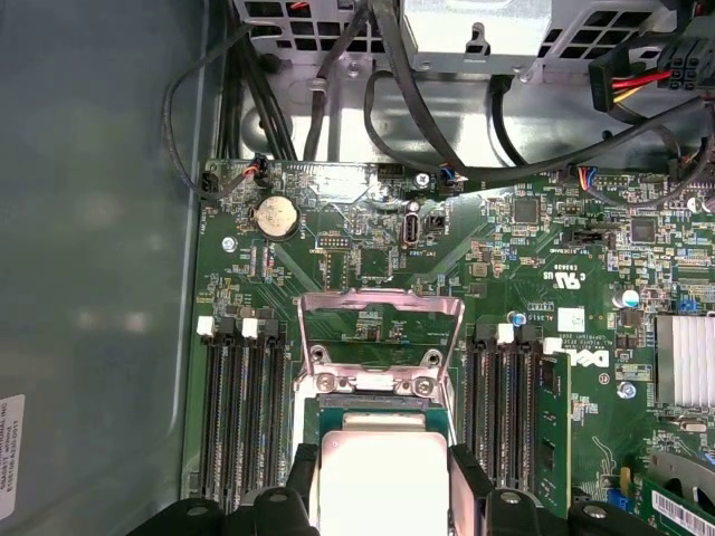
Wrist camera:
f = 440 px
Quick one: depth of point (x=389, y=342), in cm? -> 21 cm
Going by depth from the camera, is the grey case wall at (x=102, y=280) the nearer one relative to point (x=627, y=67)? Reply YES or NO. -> YES
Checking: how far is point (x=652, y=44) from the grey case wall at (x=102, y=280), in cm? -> 26 cm
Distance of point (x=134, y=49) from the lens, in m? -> 0.16 m
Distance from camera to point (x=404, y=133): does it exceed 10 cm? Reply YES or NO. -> YES
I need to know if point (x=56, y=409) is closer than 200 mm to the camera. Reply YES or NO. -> YES
